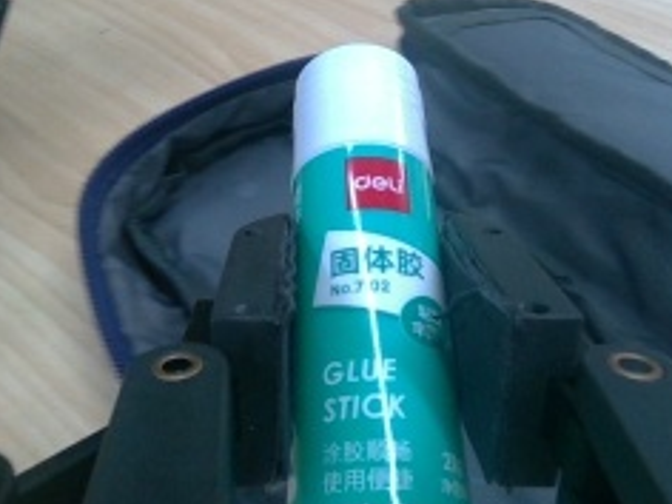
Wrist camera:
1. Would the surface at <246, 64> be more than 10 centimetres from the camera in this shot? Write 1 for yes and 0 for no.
1
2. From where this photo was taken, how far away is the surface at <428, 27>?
Estimated at 23 centimetres.
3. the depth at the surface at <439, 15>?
The camera is 24 centimetres from the surface at <439, 15>.
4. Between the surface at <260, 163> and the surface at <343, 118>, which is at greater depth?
The surface at <260, 163>, it's more distant.
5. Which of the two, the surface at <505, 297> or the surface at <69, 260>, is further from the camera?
It's the surface at <69, 260>.
